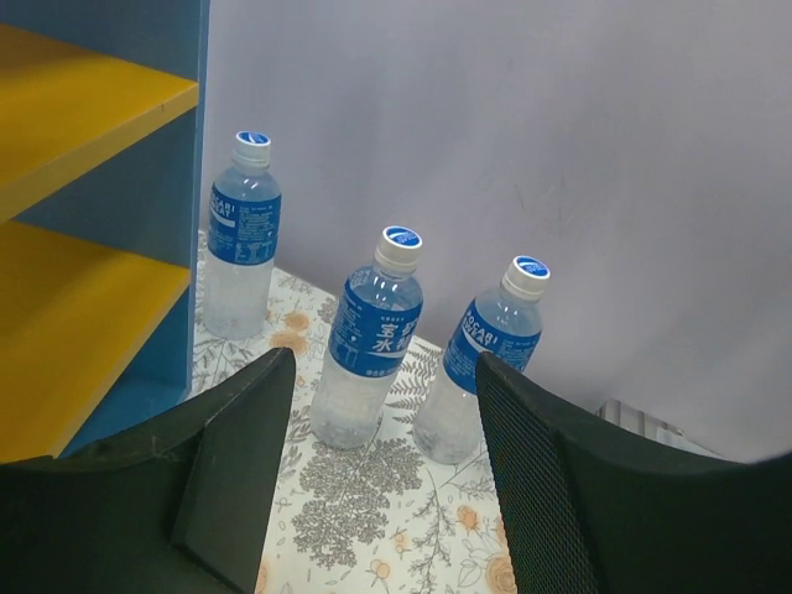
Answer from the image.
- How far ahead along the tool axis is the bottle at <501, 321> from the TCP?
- Approximately 14.2 cm
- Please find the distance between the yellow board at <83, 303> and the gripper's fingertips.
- Approximately 24.0 cm
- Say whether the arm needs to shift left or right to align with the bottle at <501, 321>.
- Right
